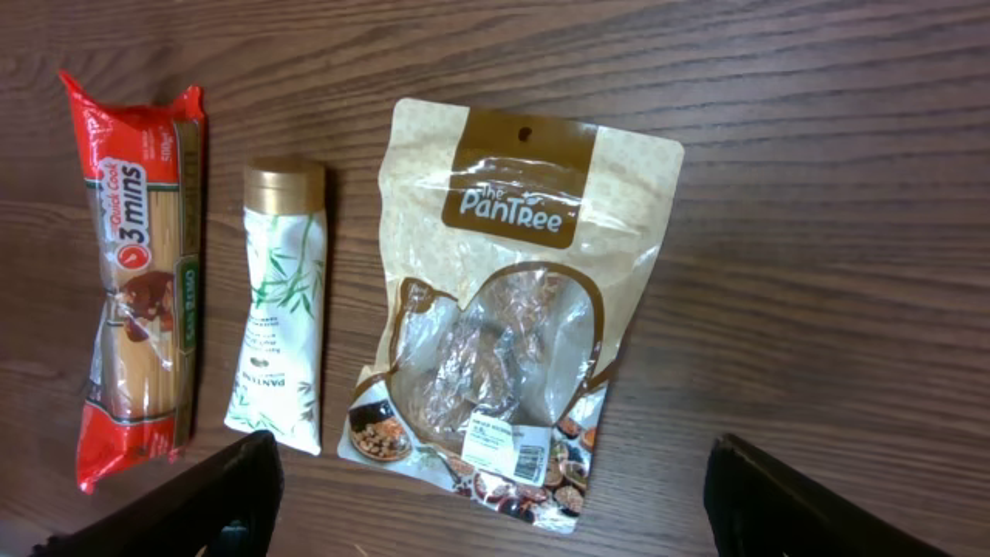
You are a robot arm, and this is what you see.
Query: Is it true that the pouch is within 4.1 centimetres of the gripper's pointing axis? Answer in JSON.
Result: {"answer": true}
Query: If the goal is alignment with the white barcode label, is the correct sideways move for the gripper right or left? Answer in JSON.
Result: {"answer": "right"}
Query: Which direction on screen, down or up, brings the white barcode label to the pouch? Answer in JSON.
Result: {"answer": "up"}
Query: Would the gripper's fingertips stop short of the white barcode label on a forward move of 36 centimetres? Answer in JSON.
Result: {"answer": false}
